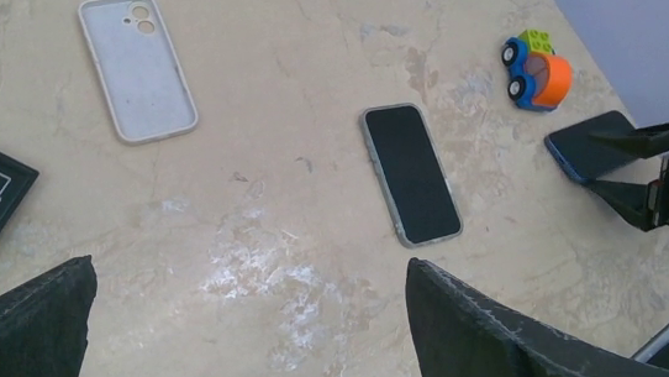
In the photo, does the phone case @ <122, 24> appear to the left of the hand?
yep
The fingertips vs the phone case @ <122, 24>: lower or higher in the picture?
lower
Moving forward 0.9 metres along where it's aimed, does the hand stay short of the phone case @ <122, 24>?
nope
